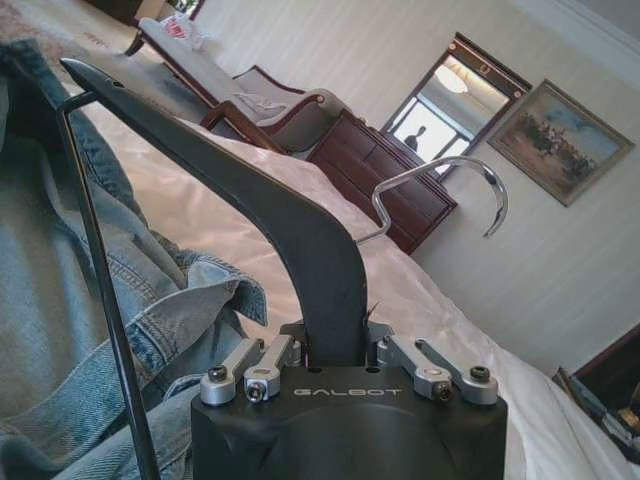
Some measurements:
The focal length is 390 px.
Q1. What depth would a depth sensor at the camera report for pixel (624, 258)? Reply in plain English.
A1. Measured from the camera, pixel (624, 258) is 2.90 m away.

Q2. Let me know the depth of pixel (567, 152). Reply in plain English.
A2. Pixel (567, 152) has a depth from the camera of 2.97 m.

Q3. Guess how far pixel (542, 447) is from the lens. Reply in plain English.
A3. From the lens, pixel (542, 447) is about 0.78 m away.

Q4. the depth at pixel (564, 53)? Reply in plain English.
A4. The image puts pixel (564, 53) at a depth of 2.93 m.

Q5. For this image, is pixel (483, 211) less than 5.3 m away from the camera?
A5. yes

